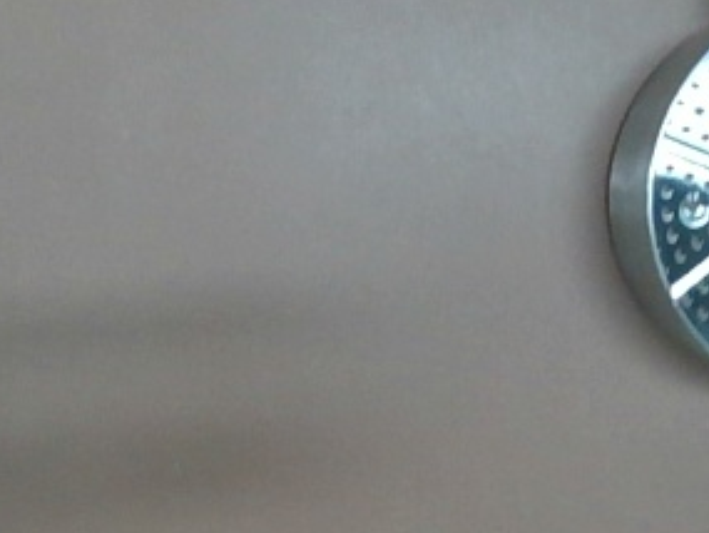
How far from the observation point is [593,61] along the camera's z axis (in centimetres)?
60.8

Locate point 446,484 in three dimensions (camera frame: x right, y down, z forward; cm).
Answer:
(6.0, 14.3, 62.9)

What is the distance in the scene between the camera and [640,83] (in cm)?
61.1

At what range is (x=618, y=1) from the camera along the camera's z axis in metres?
0.605

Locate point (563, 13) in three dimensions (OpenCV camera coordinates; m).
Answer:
(0.129, -0.156, 0.605)

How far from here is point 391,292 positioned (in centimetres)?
61.8

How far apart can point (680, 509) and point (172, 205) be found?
387 millimetres

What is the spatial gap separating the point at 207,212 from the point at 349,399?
150 millimetres

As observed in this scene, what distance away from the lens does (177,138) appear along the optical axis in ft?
1.991

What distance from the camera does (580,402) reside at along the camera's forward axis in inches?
24.68

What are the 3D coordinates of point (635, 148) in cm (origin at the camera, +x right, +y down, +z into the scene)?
(16.4, -6.9, 57.0)

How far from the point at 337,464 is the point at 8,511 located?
0.220 metres

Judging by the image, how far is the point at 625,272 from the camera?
1.987 feet

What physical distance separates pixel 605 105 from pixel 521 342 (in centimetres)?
15.8

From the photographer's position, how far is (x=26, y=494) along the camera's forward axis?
624 millimetres

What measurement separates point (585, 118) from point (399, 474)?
25.7 centimetres

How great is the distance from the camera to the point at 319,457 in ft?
2.053

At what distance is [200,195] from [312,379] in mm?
138
